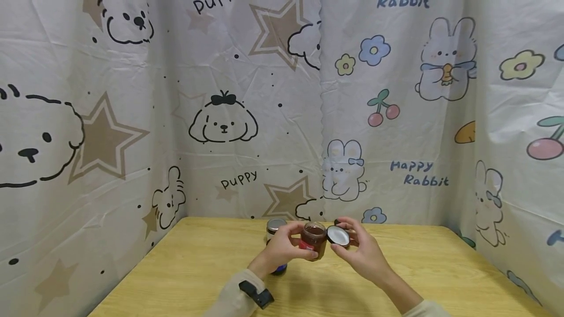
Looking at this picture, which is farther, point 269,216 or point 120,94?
point 269,216

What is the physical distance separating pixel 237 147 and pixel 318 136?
0.287 metres

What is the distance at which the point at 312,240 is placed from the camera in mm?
465

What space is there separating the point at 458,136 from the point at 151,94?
978 millimetres

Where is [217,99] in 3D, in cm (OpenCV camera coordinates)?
(-21.5, -21.9, 72.0)

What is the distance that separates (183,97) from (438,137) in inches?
33.92

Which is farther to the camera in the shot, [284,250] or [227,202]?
[227,202]

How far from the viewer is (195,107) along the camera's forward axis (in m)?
0.718

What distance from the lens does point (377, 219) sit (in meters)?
0.813

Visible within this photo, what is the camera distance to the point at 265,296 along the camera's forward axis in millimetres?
377

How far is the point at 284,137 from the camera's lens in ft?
2.460

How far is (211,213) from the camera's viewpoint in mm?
843

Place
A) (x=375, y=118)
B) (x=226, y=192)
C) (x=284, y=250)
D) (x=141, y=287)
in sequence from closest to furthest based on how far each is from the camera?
(x=284, y=250) → (x=141, y=287) → (x=375, y=118) → (x=226, y=192)

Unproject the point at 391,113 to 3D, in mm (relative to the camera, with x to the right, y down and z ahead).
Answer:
(363, -169, 719)

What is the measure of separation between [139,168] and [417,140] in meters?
0.878

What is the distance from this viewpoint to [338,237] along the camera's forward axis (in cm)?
48.8

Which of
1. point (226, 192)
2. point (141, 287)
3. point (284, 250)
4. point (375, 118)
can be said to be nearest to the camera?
point (284, 250)

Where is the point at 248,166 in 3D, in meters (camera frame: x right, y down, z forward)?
(-0.122, 0.029, 0.785)

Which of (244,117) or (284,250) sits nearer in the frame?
(284,250)

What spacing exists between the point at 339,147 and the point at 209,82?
493mm

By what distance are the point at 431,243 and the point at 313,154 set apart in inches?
19.40

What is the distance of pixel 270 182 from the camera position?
0.789 metres

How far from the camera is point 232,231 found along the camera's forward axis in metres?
0.758
